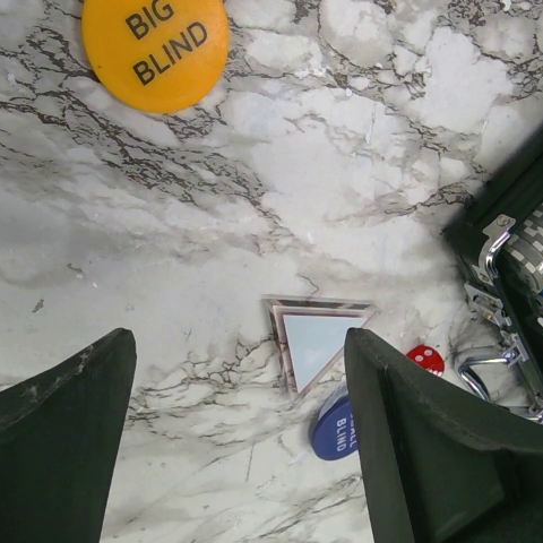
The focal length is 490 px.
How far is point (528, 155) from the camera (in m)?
0.262
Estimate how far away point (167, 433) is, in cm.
24.3
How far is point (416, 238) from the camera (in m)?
0.263
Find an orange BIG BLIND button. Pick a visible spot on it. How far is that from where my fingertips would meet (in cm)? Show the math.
Where the fingertips would meet: at (241, 339), depth ≈ 14.9 cm
Orange BIG BLIND button: at (156, 40), depth ≈ 15.8 cm
Ahead = object depth - fingertip depth = 15.8 - 14.9 = 0.9 cm
Right of the fingertips ≈ -2.8 cm
Down from the fingertips ≈ -9.6 cm
Total distance = sqrt(ahead^2 + right^2 + down^2) = sqrt(0.9^2 + (-2.8)^2 + (-9.6)^2) = 10.0 cm
